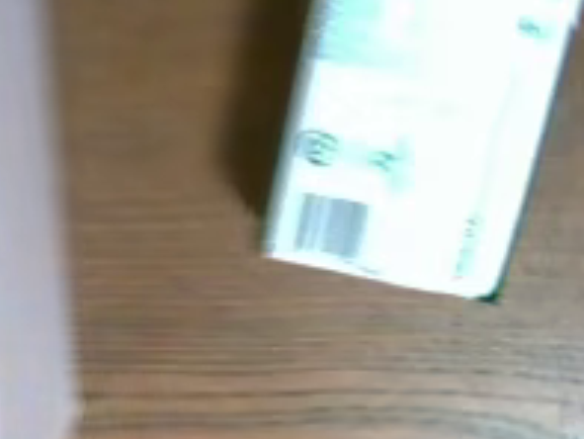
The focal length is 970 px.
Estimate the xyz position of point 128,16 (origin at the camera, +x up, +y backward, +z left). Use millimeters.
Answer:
(49, -230, 40)

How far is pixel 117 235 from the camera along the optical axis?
24.3 cm

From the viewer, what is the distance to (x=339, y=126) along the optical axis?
0.21m

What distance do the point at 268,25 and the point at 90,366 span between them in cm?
10.0

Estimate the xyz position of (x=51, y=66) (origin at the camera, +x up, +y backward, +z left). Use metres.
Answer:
(0.037, -0.231, 0.059)

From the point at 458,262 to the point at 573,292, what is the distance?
4.9 cm

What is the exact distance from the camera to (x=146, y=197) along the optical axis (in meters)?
0.24

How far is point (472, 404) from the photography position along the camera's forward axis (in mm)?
261

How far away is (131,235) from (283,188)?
0.162 ft

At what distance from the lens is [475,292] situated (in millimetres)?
223

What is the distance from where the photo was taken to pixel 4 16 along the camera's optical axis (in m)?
0.21

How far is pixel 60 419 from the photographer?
0.25m

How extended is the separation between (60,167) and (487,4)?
0.11m

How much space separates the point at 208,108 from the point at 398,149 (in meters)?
0.05

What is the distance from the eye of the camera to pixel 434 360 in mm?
257

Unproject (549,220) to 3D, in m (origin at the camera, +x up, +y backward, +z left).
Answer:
(-0.001, -0.249, -0.063)

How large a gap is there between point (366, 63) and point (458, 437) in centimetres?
11.0

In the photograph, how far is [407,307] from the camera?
0.829 feet
